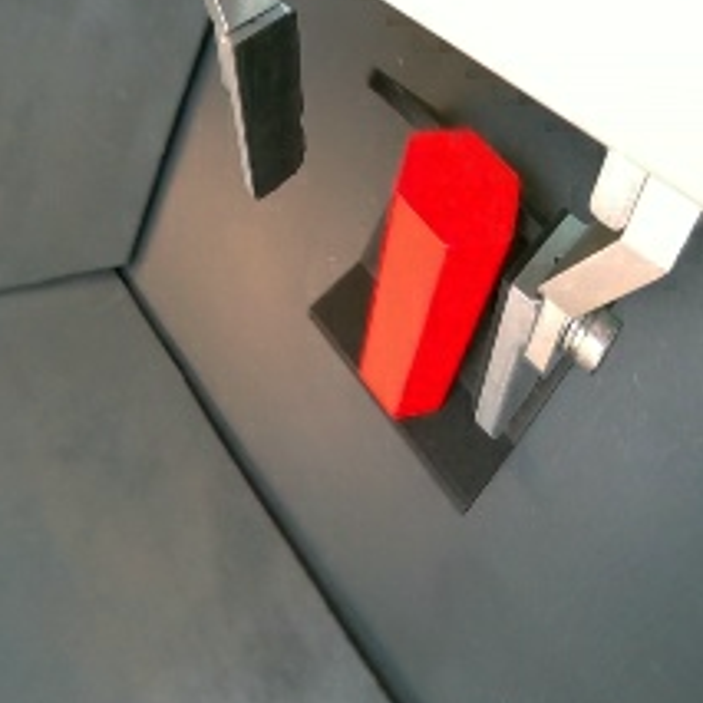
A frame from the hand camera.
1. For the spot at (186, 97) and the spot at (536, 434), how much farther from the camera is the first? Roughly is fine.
11 cm.
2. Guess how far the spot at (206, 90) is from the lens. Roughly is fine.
37 cm.
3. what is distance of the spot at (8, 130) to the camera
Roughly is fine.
37 cm.
